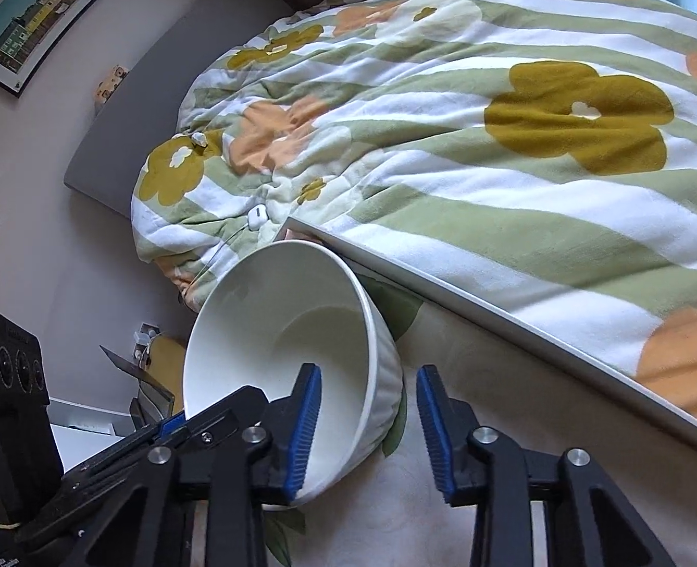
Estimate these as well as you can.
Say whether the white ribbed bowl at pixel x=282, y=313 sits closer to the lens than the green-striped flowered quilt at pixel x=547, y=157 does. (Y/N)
Y
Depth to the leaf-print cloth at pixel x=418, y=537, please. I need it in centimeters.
Looks like 10.9 centimeters.
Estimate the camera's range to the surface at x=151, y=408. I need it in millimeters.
It's about 883 millimeters away.
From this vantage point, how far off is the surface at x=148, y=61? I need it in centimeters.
I'd estimate 74.3 centimeters.
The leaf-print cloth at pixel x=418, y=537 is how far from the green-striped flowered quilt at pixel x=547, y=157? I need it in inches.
That's roughly 15.6 inches.
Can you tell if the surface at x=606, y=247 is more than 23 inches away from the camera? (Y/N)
N
